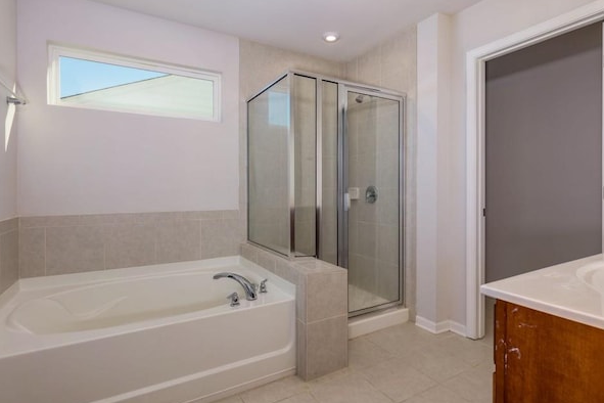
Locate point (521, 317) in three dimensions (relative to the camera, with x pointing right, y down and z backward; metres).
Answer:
(0.54, 0.28, -0.80)

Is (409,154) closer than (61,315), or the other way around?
(61,315)

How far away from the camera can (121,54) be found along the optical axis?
2.54m

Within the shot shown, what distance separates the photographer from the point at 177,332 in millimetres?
1684

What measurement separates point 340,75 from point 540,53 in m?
1.85

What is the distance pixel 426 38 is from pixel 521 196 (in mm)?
1783

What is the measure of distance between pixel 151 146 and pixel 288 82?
119cm

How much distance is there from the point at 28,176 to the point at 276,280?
1.80 metres

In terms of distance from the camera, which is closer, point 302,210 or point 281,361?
point 281,361

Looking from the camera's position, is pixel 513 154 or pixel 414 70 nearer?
pixel 414 70

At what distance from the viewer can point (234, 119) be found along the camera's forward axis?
9.64 ft

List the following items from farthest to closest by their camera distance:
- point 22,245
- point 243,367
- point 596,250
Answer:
point 596,250 → point 22,245 → point 243,367

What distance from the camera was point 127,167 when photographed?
2.53 meters

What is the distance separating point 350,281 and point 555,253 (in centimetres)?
191

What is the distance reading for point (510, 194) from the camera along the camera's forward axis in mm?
3253

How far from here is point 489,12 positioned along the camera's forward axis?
2280 mm

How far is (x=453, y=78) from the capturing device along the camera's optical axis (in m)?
2.54

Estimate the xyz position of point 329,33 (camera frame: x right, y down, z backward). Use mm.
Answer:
(238, -1440, -2823)

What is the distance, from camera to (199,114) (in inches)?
113

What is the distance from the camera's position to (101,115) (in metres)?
2.44

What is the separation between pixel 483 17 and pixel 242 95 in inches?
77.3

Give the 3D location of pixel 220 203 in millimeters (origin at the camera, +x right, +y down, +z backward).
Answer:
(-709, 13, -2892)

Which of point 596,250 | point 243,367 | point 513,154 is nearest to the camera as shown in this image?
point 243,367
